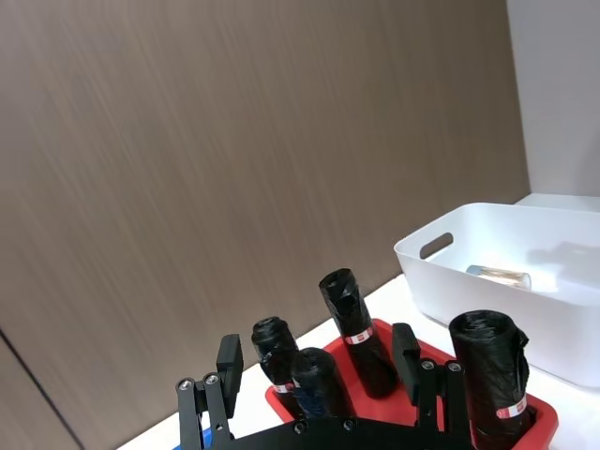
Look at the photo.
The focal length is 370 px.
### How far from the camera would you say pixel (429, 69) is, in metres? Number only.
0.696

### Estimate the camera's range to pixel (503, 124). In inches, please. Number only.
31.9

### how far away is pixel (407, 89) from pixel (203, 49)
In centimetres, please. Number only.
37.1

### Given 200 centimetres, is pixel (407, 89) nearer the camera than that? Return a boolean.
True

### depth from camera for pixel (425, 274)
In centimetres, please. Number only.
52.2

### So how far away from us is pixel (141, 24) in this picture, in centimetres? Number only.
47.2

